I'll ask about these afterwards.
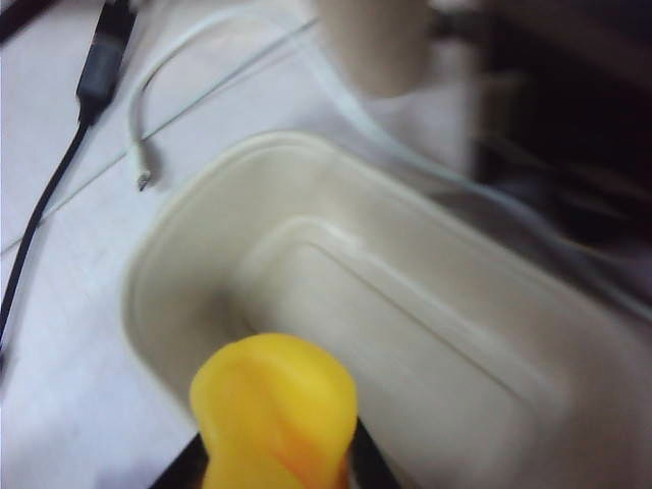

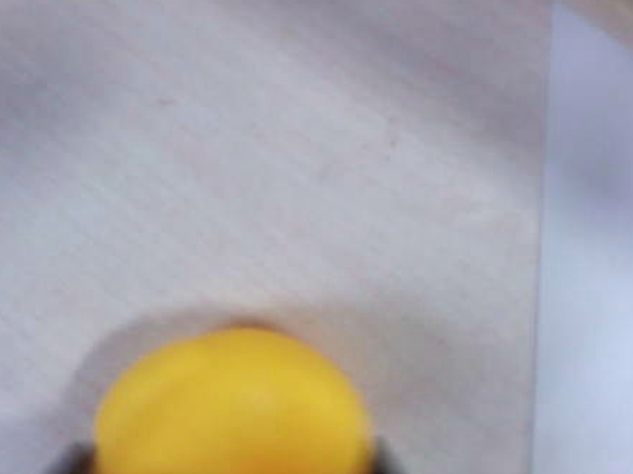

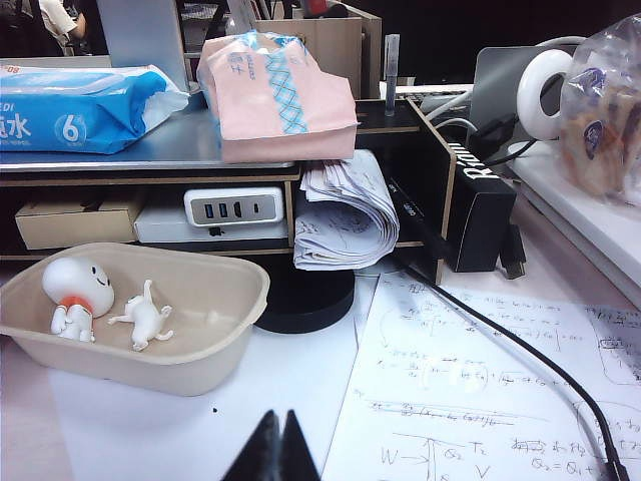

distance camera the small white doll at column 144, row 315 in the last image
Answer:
346mm.
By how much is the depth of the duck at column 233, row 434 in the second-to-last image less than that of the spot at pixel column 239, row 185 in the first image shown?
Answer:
120mm.
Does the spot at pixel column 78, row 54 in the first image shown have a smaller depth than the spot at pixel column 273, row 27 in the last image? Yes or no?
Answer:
Yes.
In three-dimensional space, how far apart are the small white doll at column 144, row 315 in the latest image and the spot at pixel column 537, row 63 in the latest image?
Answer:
440mm.
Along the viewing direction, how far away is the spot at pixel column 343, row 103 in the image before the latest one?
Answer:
112mm.
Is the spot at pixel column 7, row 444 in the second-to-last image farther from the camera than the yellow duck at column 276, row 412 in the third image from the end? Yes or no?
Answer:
Yes.
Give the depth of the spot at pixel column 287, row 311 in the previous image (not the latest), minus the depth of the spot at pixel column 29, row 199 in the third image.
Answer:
-273mm.
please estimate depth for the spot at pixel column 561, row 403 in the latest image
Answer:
294mm.
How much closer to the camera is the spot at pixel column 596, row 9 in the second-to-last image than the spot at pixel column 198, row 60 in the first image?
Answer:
184mm.
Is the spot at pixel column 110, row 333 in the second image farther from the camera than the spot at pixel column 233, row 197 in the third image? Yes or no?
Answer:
No.
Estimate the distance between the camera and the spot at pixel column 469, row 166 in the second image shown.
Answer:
114mm.
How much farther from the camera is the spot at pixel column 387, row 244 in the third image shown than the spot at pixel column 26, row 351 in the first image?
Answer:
105mm.
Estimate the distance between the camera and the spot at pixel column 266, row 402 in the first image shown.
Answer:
90mm.
